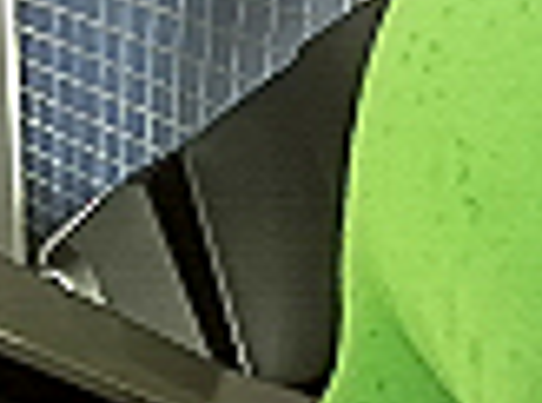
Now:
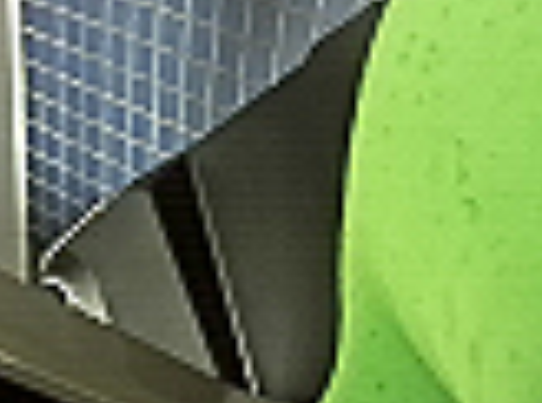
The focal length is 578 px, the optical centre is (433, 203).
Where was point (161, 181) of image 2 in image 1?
[156, 174]
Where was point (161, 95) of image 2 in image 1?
[155, 91]
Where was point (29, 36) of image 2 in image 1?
[28, 36]
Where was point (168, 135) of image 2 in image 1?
[160, 129]
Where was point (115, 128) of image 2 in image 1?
[105, 122]
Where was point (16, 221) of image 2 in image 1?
[11, 214]
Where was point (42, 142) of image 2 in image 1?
[34, 135]
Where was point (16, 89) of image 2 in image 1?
[10, 85]
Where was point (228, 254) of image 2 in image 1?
[221, 244]
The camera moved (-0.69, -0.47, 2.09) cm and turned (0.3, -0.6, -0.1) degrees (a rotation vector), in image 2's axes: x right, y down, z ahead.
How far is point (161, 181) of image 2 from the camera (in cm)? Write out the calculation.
Match in image 1: (156, 174)
Lens distortion: small
With the camera's turn undone = (156, 174) rotated by (-0.3, 0.6, 0.1) degrees = (164, 177)
Shift in y = 177 − 181 = -4 px, too small to triangulate
Depth ≈ 50.4 cm
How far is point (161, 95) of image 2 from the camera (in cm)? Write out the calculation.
Match in image 1: (155, 91)
Lens distortion: small
With the camera's turn undone = (155, 91) rotated by (-0.3, 0.6, 0.1) degrees = (163, 94)
Shift in x = 163 − 161 = 2 px, too small to triangulate
Depth ≈ 83.8 cm
